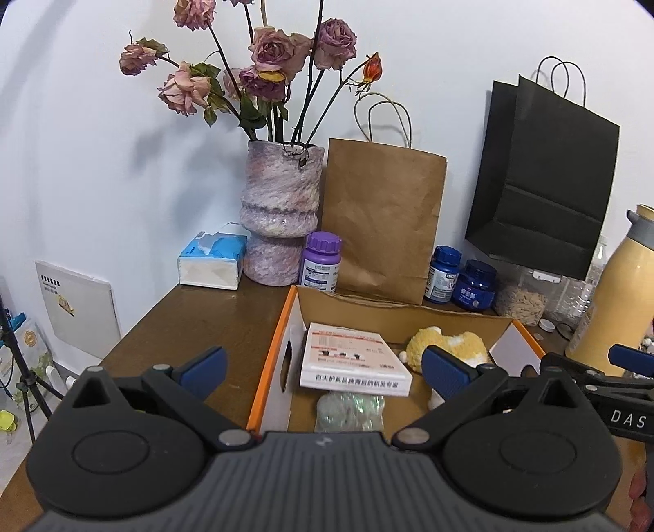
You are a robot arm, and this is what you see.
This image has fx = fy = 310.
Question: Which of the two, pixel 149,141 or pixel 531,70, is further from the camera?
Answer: pixel 149,141

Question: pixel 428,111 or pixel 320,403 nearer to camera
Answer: pixel 320,403

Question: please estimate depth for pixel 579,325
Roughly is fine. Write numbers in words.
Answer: four hundred six millimetres

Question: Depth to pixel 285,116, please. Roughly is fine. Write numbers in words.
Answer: three hundred eighty-four millimetres

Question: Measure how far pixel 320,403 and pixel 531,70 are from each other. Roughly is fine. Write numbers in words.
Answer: six hundred ninety-one millimetres

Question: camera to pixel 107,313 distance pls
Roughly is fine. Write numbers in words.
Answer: seven hundred thirty-seven millimetres

